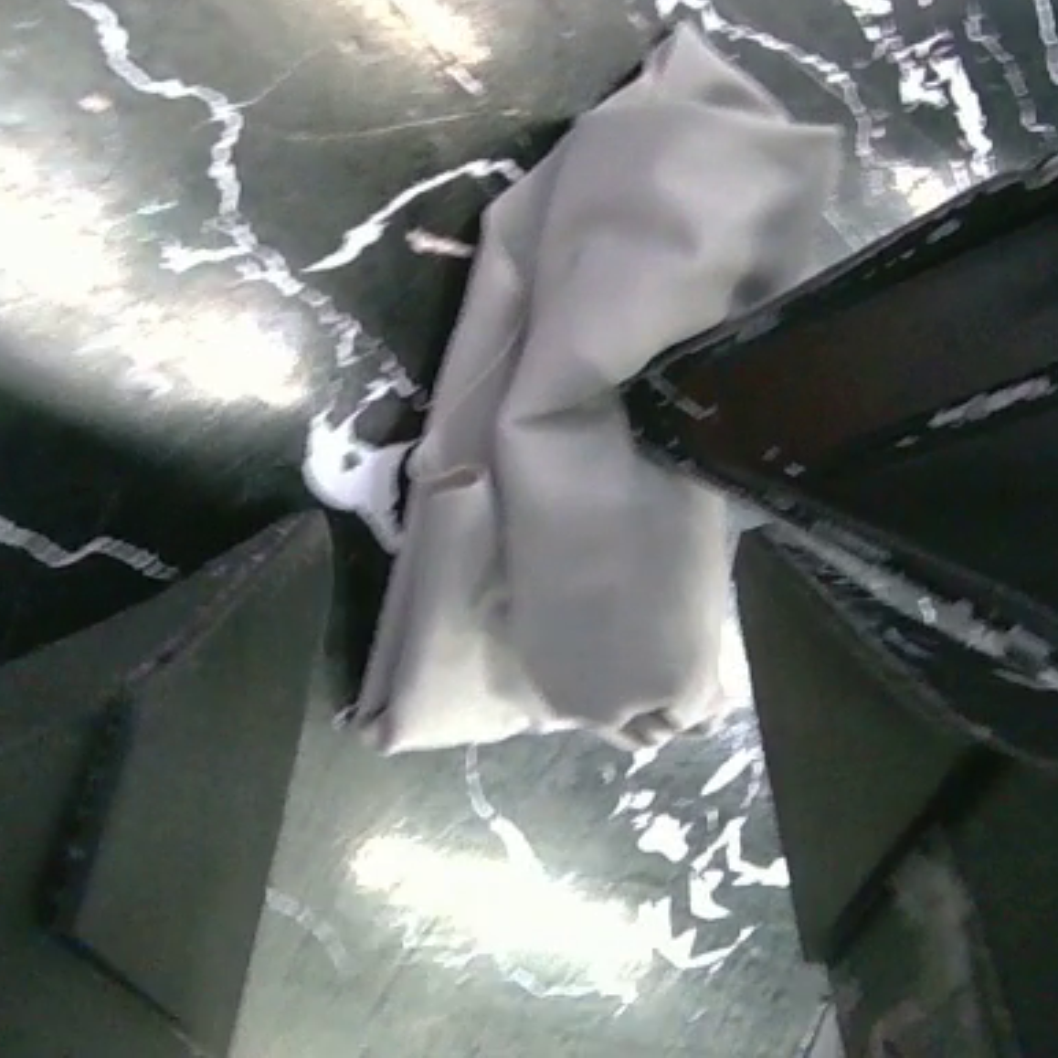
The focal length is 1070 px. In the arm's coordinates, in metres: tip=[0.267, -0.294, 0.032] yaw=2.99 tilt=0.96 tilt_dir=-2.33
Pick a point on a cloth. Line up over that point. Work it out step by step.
Cloth: pixel (560, 593)
Spot straight below the gripper: (501, 541)
Gap right in the picture ≈ 0.006 m
Gap up in the picture ≈ -0.007 m
Picture right, in the arm's axes = (cos(yaw), sin(yaw)) = (cos(2.99), sin(2.99)) = (-0.989, 0.151)
Picture up, in the arm's axes = (-sin(yaw), cos(yaw)) = (-0.151, -0.989)
Move = gap right × picture right + gap up × picture up = 0.006 × (-0.989, 0.151) + (-0.007) × (-0.151, -0.989) = (-0.005, 0.008) m
New position = tip + move = (0.267, -0.294) + (-0.005, 0.008) = (0.262, -0.286) m
Distance to move = √((-0.005)² + 0.008²) = 0.009 m
Lined up before the move (within 0.02 m)? 0.009 < 0.02, so yes
